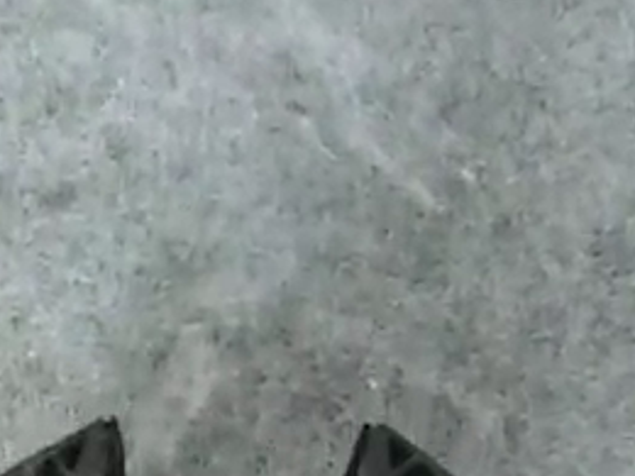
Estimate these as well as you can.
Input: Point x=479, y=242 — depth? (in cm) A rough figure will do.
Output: Approximately 18 centimetres
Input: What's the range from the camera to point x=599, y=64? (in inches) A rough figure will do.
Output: Approximately 7 inches
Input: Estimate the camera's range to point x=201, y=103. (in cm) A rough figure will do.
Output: Approximately 17 centimetres
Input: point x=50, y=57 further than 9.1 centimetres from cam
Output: Yep
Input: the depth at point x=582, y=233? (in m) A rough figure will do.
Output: Approximately 0.18 metres
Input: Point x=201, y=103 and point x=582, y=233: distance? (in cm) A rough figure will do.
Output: Approximately 6 centimetres
